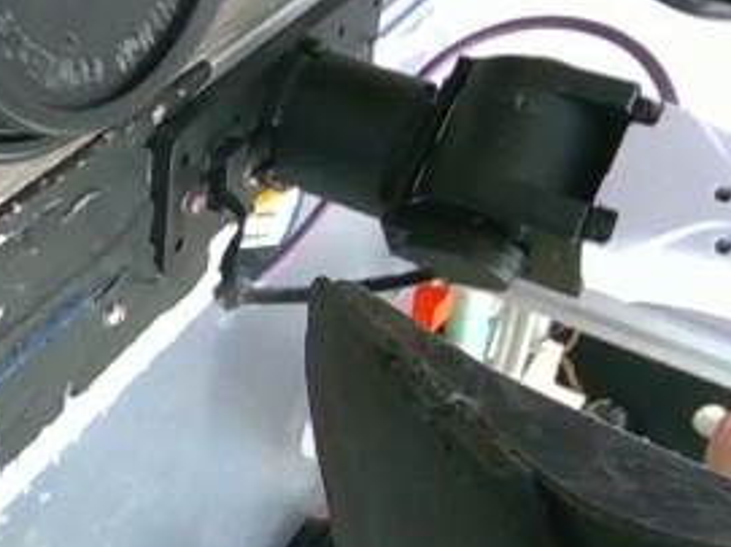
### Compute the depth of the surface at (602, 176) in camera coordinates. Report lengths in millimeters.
450 mm.

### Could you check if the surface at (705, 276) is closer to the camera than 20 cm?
Nope.

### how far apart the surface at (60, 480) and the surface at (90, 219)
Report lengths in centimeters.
11.7 cm.

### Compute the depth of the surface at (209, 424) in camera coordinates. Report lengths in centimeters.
60.6 cm.

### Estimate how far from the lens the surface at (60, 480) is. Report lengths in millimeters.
461 mm.

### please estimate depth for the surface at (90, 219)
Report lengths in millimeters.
410 mm.

